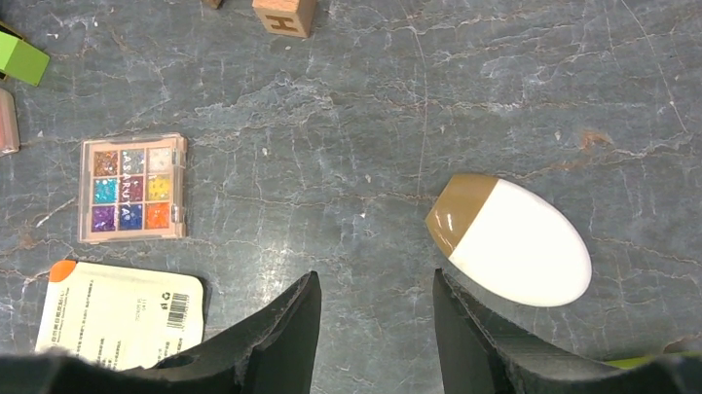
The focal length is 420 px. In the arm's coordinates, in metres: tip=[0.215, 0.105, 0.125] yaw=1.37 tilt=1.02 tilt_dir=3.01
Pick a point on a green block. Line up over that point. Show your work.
Green block: pixel (5, 53)
Spot straight below the gripper: (397, 285)
Gap right in the picture ≈ -0.262 m
Gap up in the picture ≈ 0.155 m
Picture right, in the arm's axes = (cos(yaw), sin(yaw)) = (cos(1.37), sin(1.37)) = (0.199, 0.980)
Picture up, in the arm's axes = (-sin(yaw), cos(yaw)) = (-0.980, 0.199)
Move = gap right × picture right + gap up × picture up = -0.262 × (0.199, 0.980) + 0.155 × (-0.980, 0.199) = (-0.204, -0.226) m
Goal = tip + move = (0.215, 0.105) + (-0.204, -0.226) = (0.011, -0.121) m
Distance to move = √((-0.204)² + (-0.226)²) = 0.304 m
Lined up already (within 0.02 m)? 0.304 ≥ 0.02, so no
